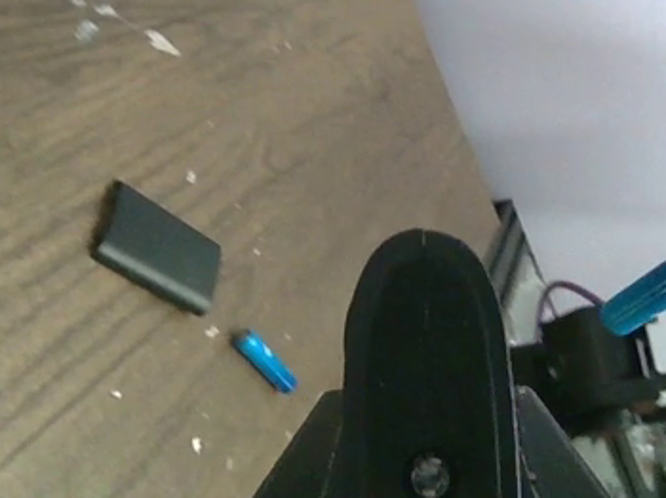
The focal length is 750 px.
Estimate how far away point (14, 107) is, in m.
0.29
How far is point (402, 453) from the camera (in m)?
0.06
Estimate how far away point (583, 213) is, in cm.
85.7
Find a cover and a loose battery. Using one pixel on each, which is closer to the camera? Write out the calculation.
Cover: at (155, 244), depth ~ 32.8 cm
Loose battery: at (261, 360), depth ~ 37.1 cm
Compare the depths: 32.8 < 37.1
Answer: cover
